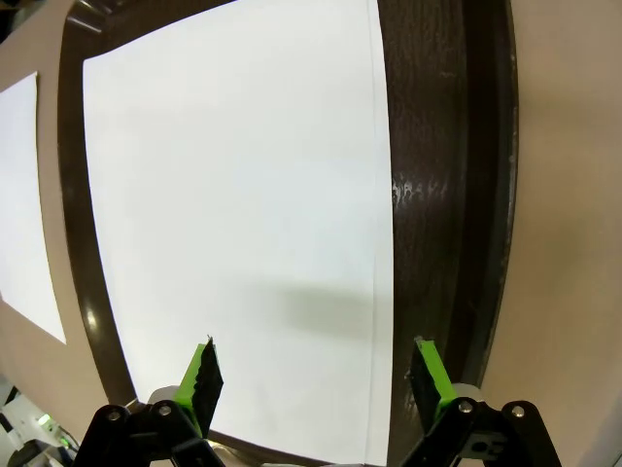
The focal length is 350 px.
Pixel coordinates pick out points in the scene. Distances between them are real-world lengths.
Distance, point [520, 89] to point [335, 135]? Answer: 9.2 cm
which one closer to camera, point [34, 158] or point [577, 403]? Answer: point [577, 403]
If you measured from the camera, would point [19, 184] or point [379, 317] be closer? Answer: point [379, 317]
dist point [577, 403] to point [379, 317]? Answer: 13.8 cm
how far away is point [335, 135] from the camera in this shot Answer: 16.4 cm
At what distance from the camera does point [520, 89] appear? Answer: 12.8 cm
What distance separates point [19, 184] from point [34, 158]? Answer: 5.4 cm
